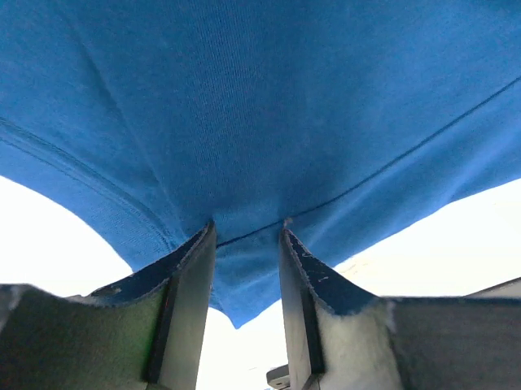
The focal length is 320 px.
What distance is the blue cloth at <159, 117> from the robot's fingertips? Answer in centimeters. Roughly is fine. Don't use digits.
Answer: Seven centimetres
